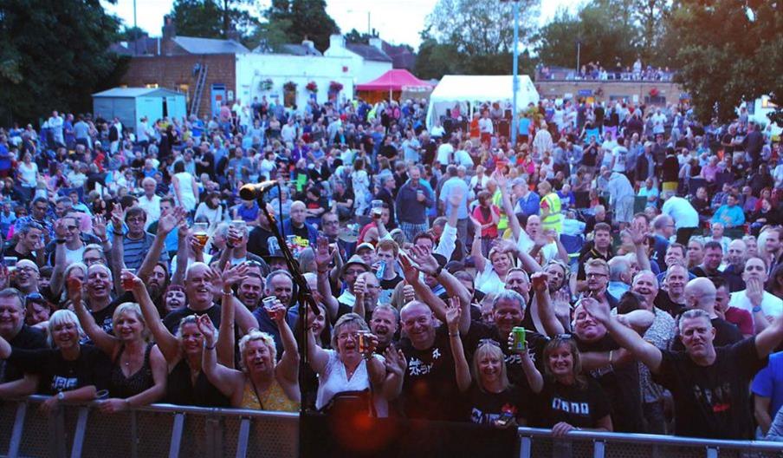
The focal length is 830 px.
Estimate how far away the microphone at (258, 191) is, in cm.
333.8
